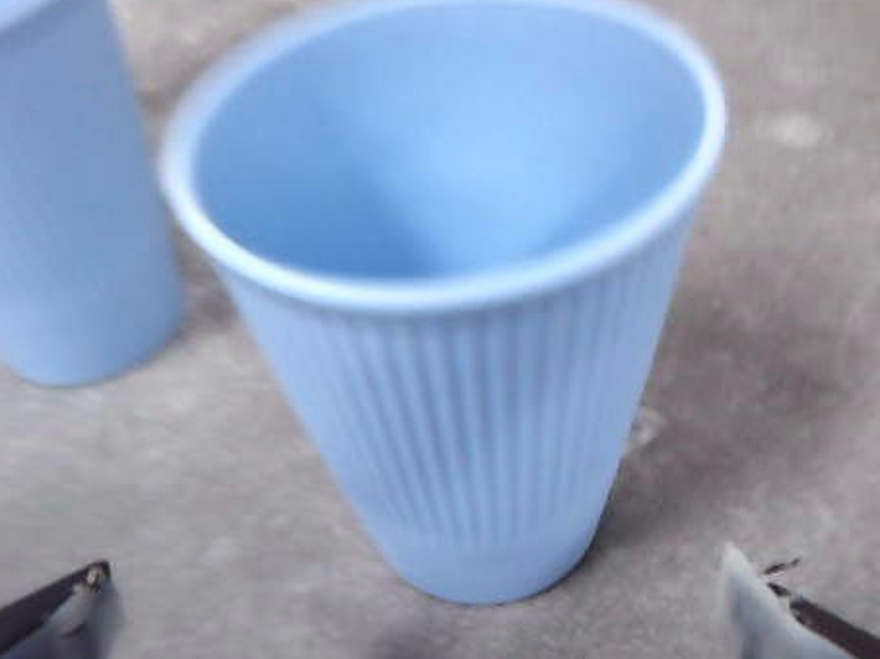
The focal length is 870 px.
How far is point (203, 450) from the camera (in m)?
0.23
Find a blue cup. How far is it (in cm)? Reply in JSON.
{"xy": [438, 183], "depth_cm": 18.0}
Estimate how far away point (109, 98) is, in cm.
20.9
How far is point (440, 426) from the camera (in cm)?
13.1
